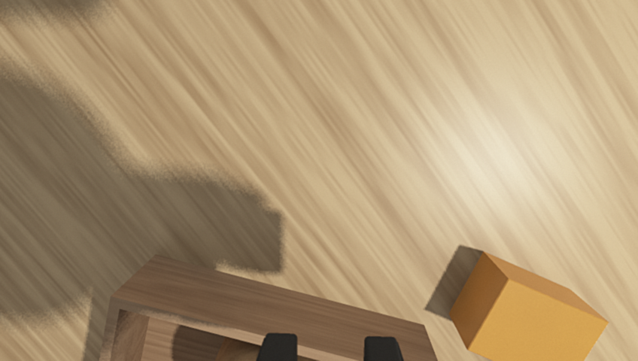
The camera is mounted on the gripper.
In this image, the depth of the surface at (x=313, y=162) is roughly 16.7 cm.
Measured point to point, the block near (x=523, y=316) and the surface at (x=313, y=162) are 9.2 cm apart.
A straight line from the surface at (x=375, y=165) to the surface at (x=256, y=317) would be 7.1 cm long.
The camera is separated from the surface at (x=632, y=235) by 16.9 cm.
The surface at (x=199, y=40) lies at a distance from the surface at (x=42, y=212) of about 9.4 cm.
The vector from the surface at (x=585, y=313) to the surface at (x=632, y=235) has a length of 4.4 cm.
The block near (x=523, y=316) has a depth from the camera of 15.0 cm.
